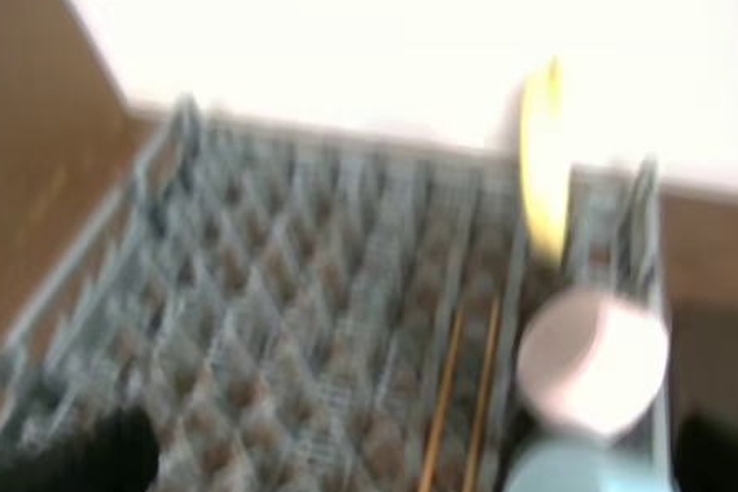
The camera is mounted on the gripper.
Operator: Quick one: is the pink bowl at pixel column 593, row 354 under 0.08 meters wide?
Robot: no
